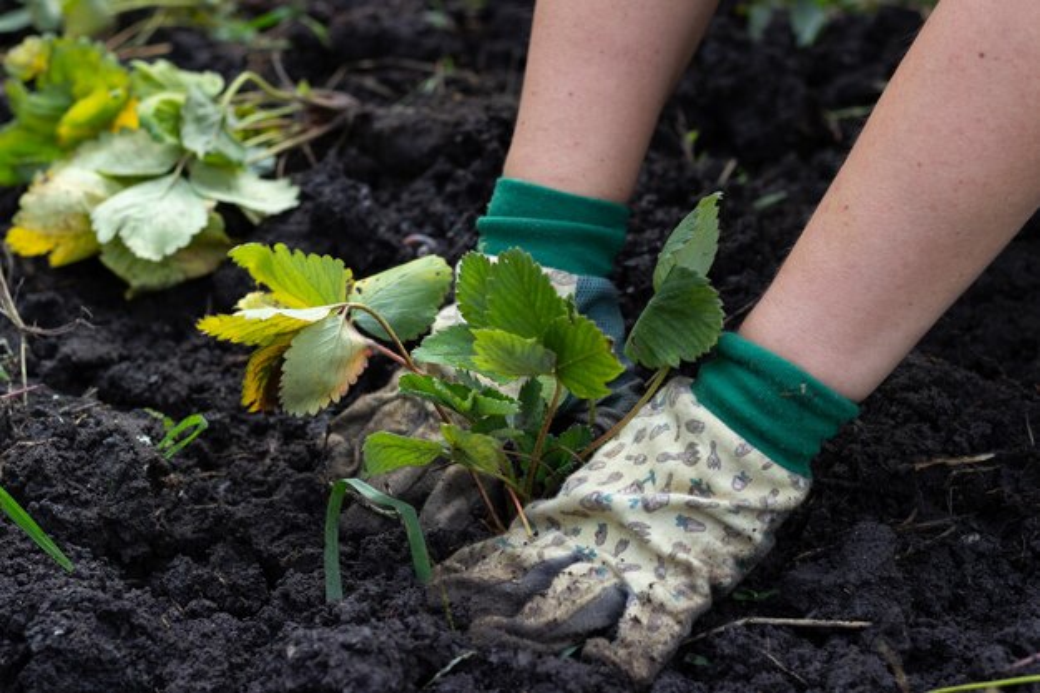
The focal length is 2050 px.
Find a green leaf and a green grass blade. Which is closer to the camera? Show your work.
Green leaf: pixel (173, 265), depth ≈ 139.3 cm
Green grass blade: pixel (382, 504), depth ≈ 112.6 cm
Comparison: 112.6 < 139.3
Answer: green grass blade
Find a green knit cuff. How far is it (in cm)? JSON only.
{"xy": [771, 403], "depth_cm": 109.7}
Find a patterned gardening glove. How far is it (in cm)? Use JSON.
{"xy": [650, 522], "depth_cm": 109.1}
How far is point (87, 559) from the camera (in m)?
1.130
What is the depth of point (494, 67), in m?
1.680
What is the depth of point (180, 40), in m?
1.714
